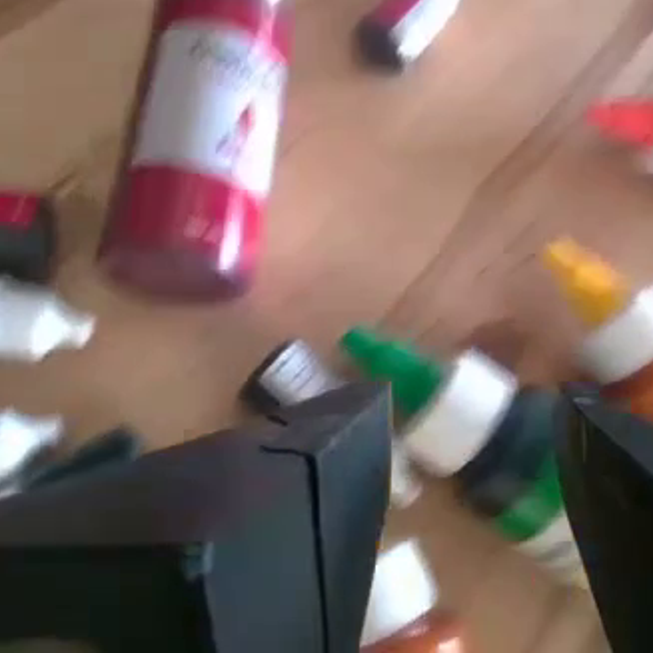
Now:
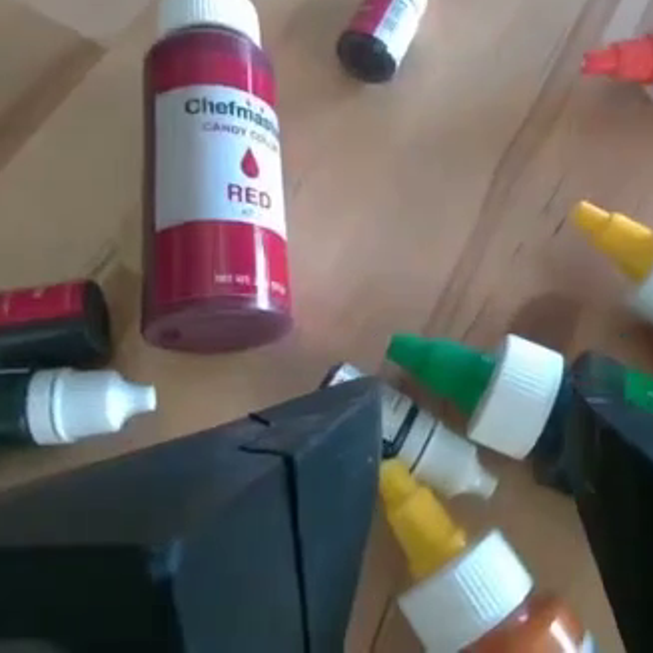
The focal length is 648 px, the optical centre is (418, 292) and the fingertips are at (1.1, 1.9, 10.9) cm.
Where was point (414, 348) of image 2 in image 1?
[369, 341]
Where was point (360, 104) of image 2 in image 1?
[363, 92]
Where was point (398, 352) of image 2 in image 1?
[353, 342]
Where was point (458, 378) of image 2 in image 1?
[405, 381]
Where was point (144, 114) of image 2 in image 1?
[145, 44]
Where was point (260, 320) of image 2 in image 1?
[218, 278]
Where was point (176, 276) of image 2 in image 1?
[143, 216]
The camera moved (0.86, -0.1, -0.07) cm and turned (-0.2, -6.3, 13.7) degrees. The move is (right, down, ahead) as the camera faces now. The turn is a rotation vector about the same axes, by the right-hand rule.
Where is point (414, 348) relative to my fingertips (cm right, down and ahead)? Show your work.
Same point in image 1: (369, 341)
Lens distortion: small
Without the rotation = (369, 341) rotated by (0.2, 6.3, -13.7) degrees = (452, 340)
Disparity in x = 452 - 414 = 38 px
Pixels from centre = 452 - 418 = 34 px
Depth = (focal length * move right - pixels from centre * move ahead) / disparity = (648 * 0.86 - 34 * (-0.07)) / 38 = (557.28 - (-2.38)) / 38 = 559.66 / 38 = 14.7 cm
Right of the camera = (x - centre x) * depth / focal length = (414 - 418) * 14.7 / 648 = -0.1 cm
Down from the camera = (y - centre y) * depth / focal length = (348 - 292) * 14.7 / 648 = 1.3 cm
Offset = (right, down, depth) - fingertips = (-0.1, 1.3, 14.7) - (1.1, 1.9, 10.9) = (-1.2, -0.6, 3.8) cm
Would closing now pinch that exact spot? no
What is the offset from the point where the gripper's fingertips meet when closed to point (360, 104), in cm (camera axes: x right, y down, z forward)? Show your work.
Same point in image 1: (363, 92)
Lens distortion: small
Without the rotation = (363, 92) rotated by (0.2, 6.3, -13.7) degrees = (388, 101)
Disparity in x = 388 - 360 = 28 px
Pixels from centre = 388 - 418 = -30 px
Depth = (focal length * move right - pixels from centre * move ahead) / disparity = (648 * 0.86 - (-30) * (-0.07)) / 28 = (557.28 - 2.1) / 28 = 555.18 / 28 = 19.8 cm
Right of the camera = (x - centre x) * depth / focal length = (360 - 418) * 19.8 / 648 = -1.8 cm
Down from the camera = (y - centre y) * depth / focal length = (104 - 292) * 19.8 / 648 = -5.7 cm
Offset = (right, down, depth) - fingertips = (-1.8, -5.7, 19.8) - (1.1, 1.9, 10.9) = (-2.9, -7.6, 8.9) cm
Would closing now pinch that exact spot? no
